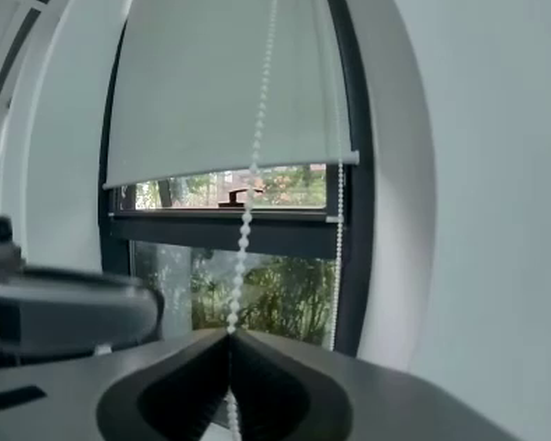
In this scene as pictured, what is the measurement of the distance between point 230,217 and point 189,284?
48.2 cm

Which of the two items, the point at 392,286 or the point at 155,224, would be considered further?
the point at 155,224

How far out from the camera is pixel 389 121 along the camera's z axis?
1.062 ft

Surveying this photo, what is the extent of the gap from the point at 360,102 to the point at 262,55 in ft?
0.753

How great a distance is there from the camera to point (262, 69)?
0.389m

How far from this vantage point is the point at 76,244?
477 mm

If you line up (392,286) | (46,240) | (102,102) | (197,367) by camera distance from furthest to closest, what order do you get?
1. (102,102)
2. (46,240)
3. (392,286)
4. (197,367)

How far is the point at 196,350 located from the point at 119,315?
0.128 feet

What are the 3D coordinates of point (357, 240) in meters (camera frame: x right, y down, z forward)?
(0.139, 0.032, 0.355)

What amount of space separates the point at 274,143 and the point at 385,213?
0.229 metres

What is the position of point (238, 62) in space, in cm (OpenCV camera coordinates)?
(-7.0, -35.3, 40.2)

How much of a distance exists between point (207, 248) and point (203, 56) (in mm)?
481

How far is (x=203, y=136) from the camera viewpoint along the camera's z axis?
431mm

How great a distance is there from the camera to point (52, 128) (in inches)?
14.63

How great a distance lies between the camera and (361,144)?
0.348m

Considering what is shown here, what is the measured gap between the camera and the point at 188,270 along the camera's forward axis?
77.4cm

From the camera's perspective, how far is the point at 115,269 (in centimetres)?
61.5

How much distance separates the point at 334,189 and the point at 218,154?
0.245m

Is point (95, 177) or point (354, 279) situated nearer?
point (354, 279)

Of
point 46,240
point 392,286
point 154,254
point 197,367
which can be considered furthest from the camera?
point 154,254

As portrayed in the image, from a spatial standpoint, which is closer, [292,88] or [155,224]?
[292,88]

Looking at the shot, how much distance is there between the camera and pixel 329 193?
1.315 feet

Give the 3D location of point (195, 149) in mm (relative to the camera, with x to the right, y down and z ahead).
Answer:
(-178, -164, 439)
